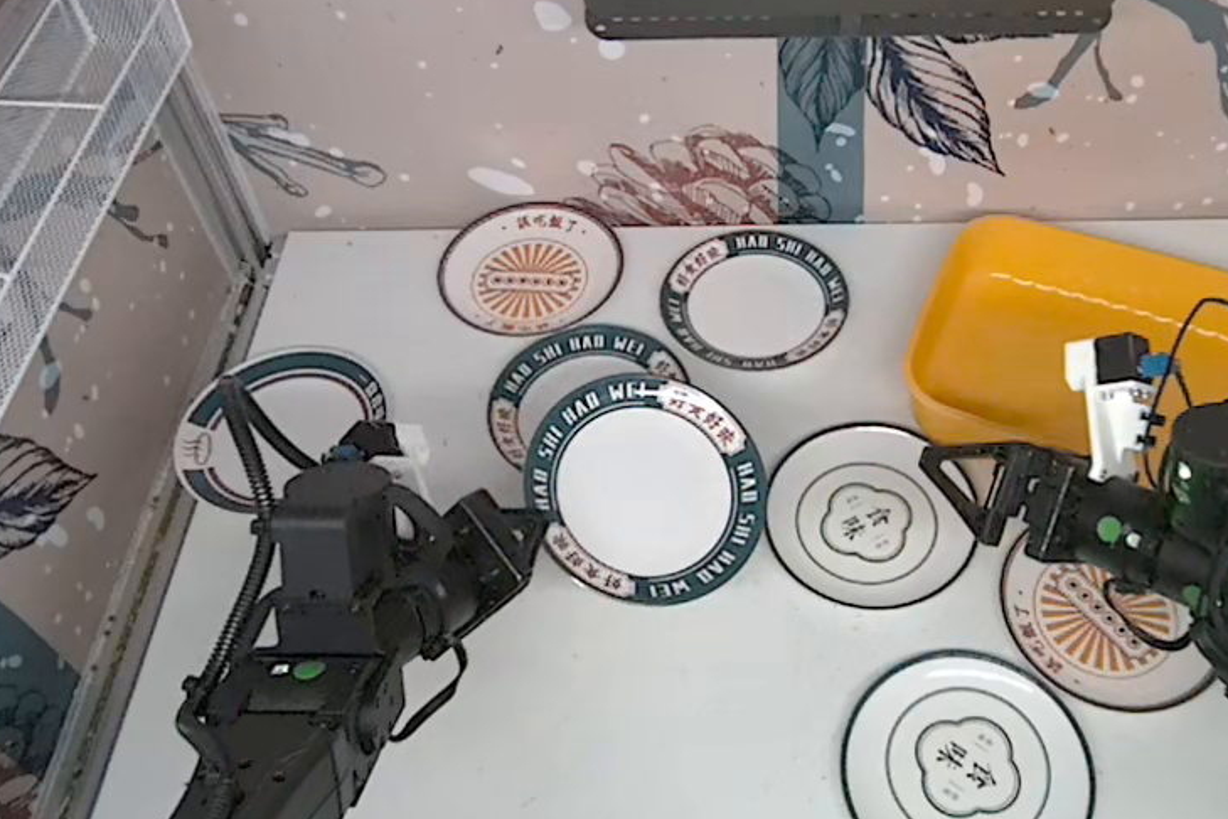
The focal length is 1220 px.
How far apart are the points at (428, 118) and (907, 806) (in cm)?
74.2
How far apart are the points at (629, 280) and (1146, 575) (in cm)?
62.6
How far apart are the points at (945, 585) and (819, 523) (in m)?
0.117
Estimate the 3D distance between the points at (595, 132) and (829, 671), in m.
0.559
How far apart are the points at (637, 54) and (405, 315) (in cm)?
33.2
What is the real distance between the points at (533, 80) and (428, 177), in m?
0.168
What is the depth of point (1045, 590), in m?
0.970
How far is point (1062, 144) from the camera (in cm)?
119.7
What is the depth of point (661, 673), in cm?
93.4
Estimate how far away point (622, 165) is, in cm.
121.3
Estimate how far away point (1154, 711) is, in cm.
89.4
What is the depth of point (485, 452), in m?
1.054
